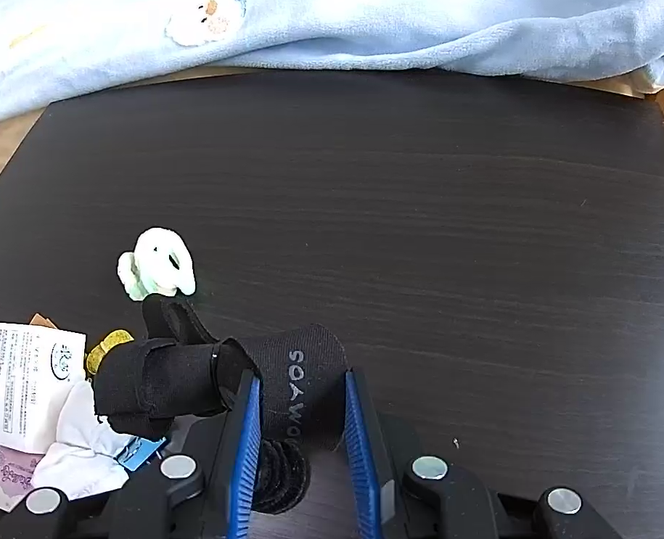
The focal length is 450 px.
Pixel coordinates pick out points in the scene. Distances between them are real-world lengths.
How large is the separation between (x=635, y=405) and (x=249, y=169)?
265 mm

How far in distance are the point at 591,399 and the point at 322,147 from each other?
218mm

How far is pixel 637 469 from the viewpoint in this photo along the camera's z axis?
0.154 meters

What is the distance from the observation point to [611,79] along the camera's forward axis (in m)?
0.265

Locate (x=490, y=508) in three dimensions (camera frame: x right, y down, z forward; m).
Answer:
(0.029, 0.042, 0.067)

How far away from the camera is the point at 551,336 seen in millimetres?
196

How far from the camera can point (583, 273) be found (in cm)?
20.9

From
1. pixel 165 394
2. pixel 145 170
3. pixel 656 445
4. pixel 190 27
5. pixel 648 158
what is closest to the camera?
pixel 165 394

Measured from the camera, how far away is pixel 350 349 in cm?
21.0

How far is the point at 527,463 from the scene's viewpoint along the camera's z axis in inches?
6.60

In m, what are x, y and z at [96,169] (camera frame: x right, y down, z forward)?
(-0.189, -0.082, 0.320)

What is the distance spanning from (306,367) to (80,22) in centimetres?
52.2

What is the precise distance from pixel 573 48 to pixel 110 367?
328mm

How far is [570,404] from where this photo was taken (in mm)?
177

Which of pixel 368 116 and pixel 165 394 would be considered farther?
pixel 368 116

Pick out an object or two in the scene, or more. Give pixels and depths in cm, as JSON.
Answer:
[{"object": "black sock", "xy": [300, 384], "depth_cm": 12.1}, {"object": "dark table", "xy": [481, 254], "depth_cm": 22.6}]

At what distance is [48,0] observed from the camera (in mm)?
613

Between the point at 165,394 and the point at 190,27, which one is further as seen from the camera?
the point at 190,27
